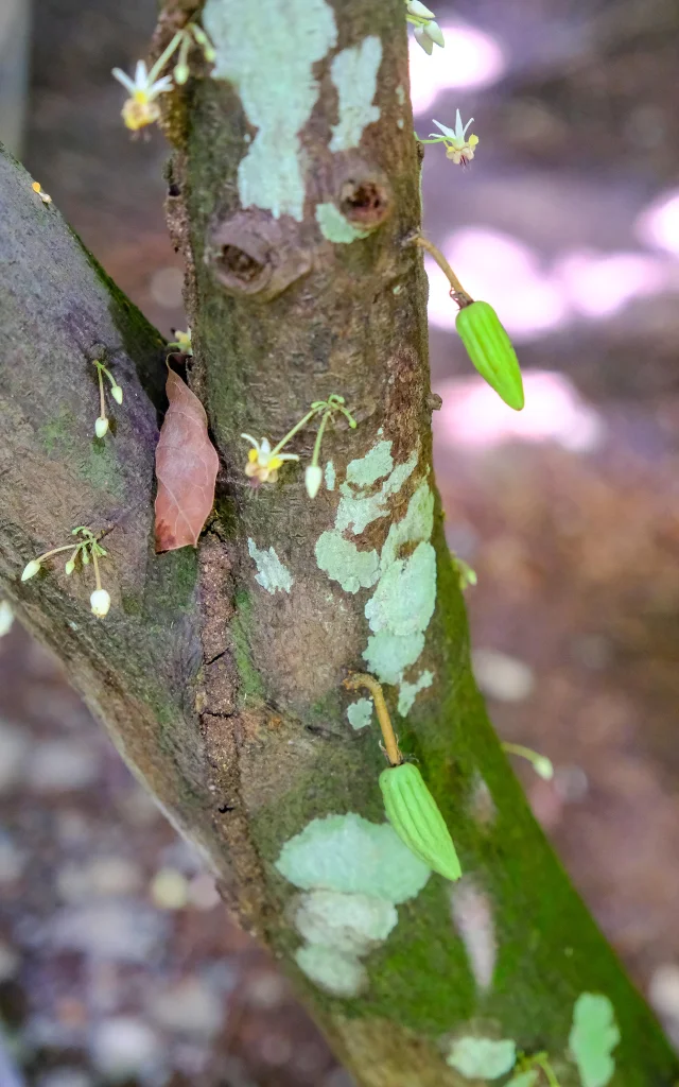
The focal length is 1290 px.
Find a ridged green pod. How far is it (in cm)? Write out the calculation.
Location: (418, 818)
Endpoints: (389, 768), (452, 878)
Size in pixels = √((452 - 389)² + (878 - 768)²) = 127 px
Actual size ≈ 3.8 cm
Distance = focal length × actual size / size in pixels = 1290 × 3.8 / 127 = 38.6 cm
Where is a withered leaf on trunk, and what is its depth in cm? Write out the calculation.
Location: (184, 469)
Endpoints: (179, 546), (186, 385)
Size in pixels = √((186 - 179)² + (546 - 385)²) = 161 px
Actual size ≈ 4.5 cm
Distance = focal length × actual size / size in pixels = 1290 × 4.5 / 161 = 36.1 cm
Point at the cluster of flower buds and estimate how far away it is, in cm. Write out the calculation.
Location: (277, 458)
Endpoints: (253, 481), (346, 408)
Size in pixels = √((346 - 253)² + (481 - 408)²) = 118 px
Actual size ≈ 3.2 cm
Distance = focal length × actual size / size in pixels = 1290 × 3.2 / 118 = 35.0 cm
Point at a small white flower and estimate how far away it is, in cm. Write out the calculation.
Location: (141, 96)
Endpoints: (136, 131), (143, 62)
Size in pixels = √((143 - 136)² + (131 - 62)²) = 69 px
Actual size ≈ 1.6 cm
Distance = focal length × actual size / size in pixels = 1290 × 1.6 / 69 = 29.9 cm
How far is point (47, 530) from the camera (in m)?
0.363
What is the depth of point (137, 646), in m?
0.386
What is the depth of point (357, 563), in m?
0.372
